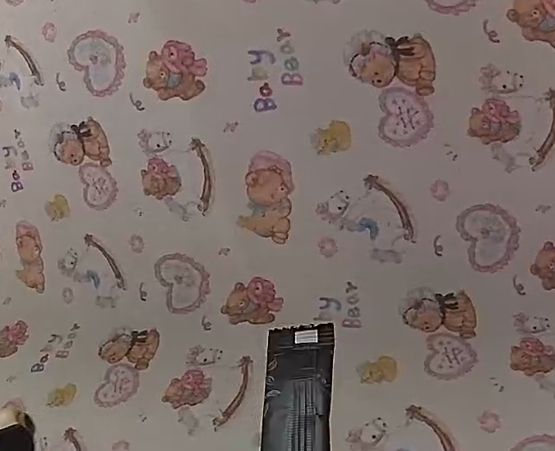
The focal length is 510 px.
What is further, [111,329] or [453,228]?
[111,329]

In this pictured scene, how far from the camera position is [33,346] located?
285 mm

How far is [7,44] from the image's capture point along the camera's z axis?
0.248 m

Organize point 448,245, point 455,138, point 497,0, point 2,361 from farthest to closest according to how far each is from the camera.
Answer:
point 2,361
point 448,245
point 455,138
point 497,0

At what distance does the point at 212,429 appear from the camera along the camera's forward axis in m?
0.212

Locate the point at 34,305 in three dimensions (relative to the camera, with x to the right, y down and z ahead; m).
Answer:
(-0.163, 0.046, 0.309)

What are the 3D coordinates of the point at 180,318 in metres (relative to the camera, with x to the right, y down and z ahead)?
(-0.055, 0.051, 0.277)

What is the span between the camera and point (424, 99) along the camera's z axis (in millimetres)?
219

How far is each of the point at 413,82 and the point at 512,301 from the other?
0.121m

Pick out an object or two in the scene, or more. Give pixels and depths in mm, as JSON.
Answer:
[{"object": "flat black wrapper", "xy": [298, 447], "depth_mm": 119}]

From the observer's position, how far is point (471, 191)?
0.769 ft

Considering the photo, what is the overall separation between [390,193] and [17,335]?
246 millimetres

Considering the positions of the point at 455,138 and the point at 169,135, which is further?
the point at 169,135

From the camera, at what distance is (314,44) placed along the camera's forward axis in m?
0.216

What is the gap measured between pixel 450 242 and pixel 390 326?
0.053 meters

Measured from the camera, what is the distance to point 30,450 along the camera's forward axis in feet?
0.606

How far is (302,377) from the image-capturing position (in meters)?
0.146

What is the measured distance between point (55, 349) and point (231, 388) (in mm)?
123
